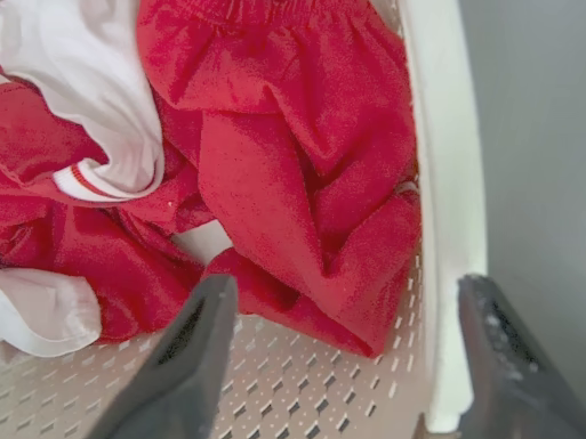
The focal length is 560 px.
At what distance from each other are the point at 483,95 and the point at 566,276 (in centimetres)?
10.8

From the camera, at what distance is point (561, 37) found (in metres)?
0.27

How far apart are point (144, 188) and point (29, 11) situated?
0.10 metres

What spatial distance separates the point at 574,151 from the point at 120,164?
0.735ft

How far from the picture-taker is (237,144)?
249 millimetres

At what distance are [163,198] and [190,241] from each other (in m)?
0.04

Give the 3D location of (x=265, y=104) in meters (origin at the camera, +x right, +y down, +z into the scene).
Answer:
(-0.011, -0.048, 0.243)

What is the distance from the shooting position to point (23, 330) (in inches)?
11.43

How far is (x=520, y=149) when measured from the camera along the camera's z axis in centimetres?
29.1

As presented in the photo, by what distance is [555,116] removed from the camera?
282mm

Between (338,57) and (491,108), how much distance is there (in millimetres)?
94

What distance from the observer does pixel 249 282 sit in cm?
26.6

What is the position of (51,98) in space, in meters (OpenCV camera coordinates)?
(-0.113, -0.056, 0.278)

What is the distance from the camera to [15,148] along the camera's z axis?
26.8cm

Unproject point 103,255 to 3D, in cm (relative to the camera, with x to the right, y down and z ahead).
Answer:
(-10.3, 2.0, 31.6)

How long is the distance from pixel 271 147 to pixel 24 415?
187mm

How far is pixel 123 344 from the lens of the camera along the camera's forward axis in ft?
1.06

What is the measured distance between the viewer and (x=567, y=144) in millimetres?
284
